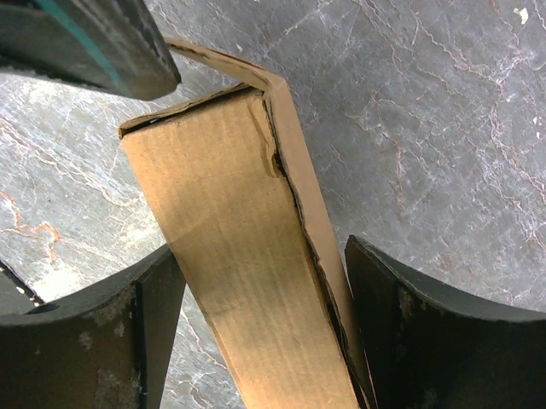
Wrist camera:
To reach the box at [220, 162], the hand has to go left.
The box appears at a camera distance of 11 centimeters.
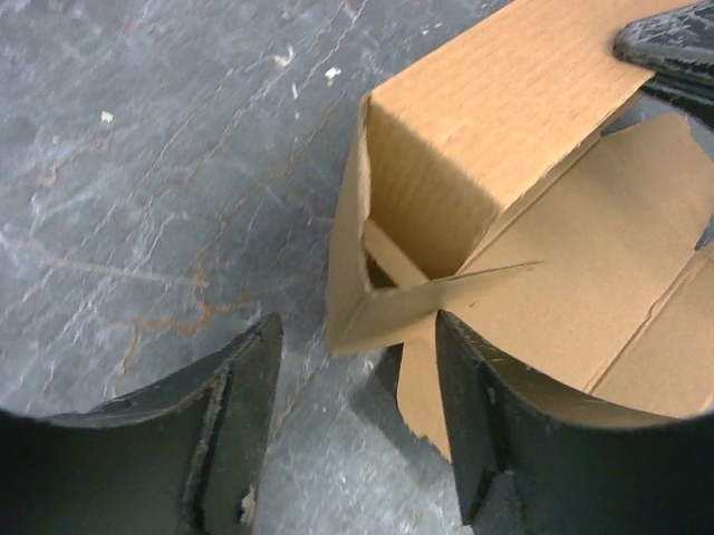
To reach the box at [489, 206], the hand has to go right.
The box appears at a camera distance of 11 centimeters.
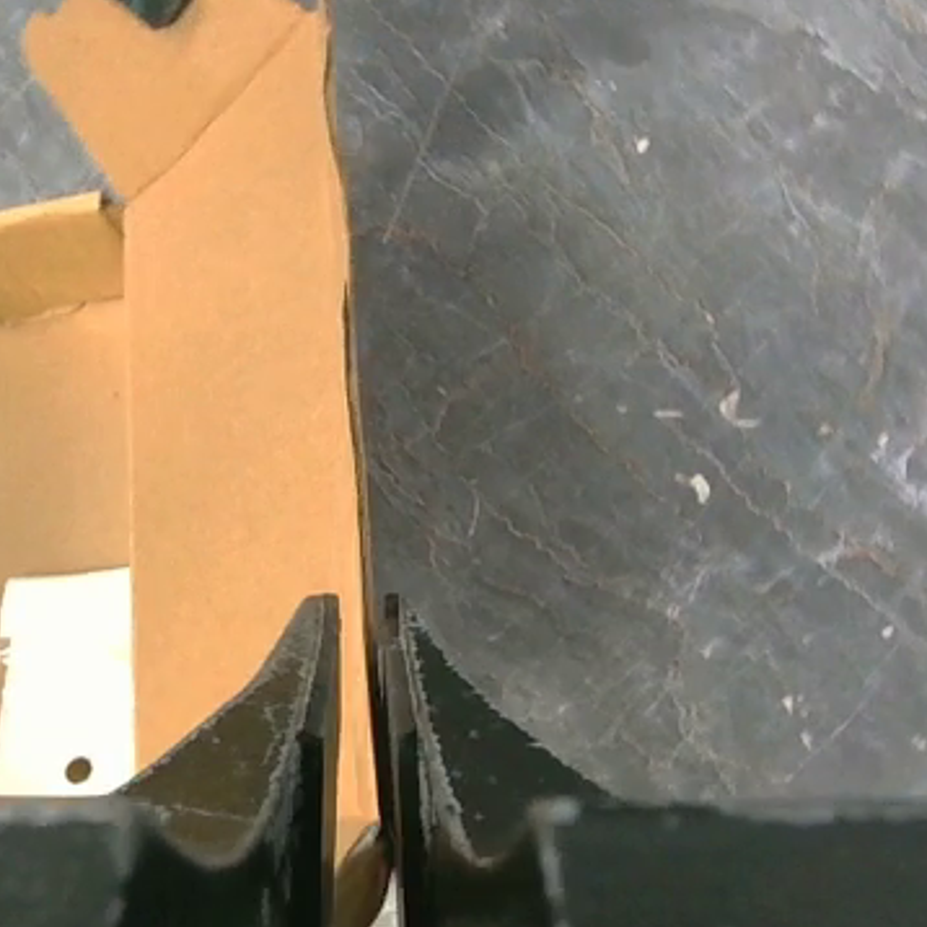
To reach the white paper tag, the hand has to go left.
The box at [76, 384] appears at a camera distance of 32 centimeters.
